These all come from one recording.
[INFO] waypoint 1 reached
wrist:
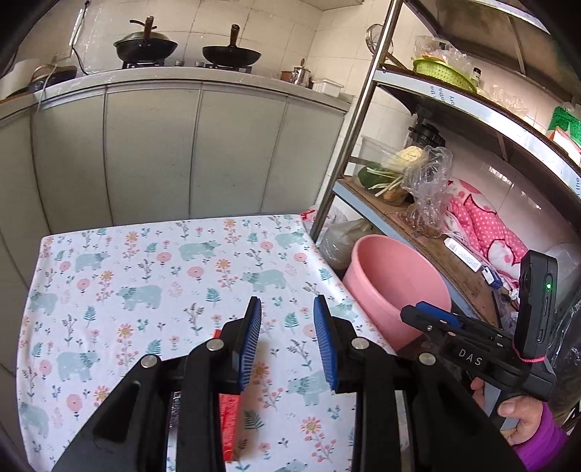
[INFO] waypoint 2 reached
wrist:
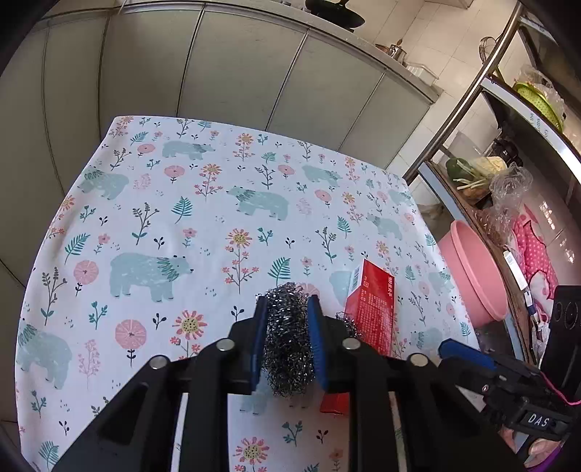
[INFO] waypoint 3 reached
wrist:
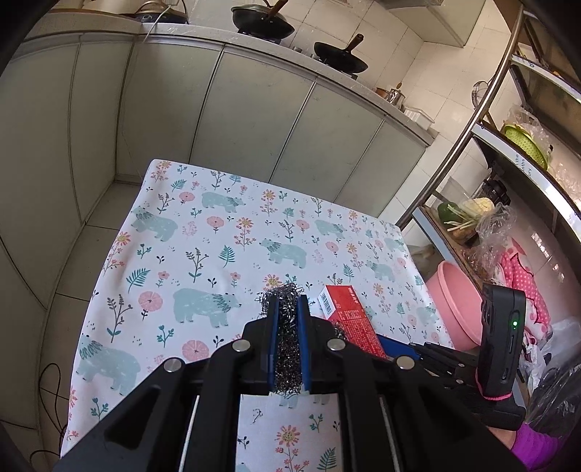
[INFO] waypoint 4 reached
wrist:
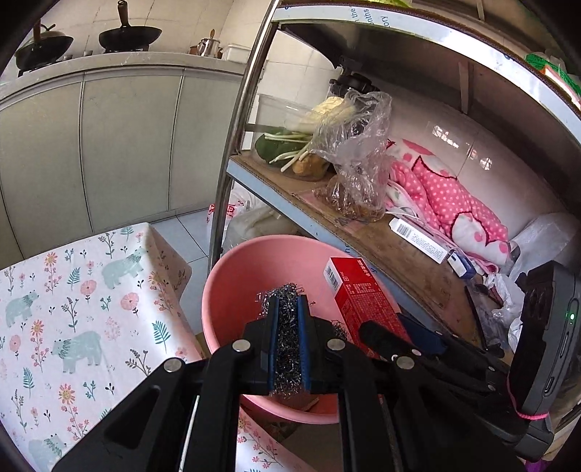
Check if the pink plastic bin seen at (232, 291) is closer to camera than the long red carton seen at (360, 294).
Nope.
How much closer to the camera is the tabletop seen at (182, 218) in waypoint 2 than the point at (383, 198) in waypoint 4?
18.8 centimetres.
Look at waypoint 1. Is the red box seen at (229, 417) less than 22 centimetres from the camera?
Yep.
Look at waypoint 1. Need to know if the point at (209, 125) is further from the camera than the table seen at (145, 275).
Yep.
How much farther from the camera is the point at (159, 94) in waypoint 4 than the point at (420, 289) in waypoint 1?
14.6 centimetres.
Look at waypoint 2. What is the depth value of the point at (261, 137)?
About 29.0 centimetres.
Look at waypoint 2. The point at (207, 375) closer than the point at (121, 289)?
Yep.
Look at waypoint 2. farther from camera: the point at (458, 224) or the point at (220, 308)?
The point at (458, 224).
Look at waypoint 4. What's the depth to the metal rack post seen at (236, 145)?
About 48.8 centimetres.
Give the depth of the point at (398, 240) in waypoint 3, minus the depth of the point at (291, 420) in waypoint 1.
28.1 centimetres.
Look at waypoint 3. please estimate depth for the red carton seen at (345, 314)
About 22.5 centimetres.
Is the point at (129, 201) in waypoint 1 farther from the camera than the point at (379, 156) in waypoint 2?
Nope.
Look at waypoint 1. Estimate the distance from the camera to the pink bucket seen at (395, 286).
About 48.8 centimetres.
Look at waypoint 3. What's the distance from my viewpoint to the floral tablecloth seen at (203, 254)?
About 23.7 centimetres.
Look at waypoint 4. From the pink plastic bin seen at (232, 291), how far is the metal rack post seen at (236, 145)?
About 38.5 centimetres.
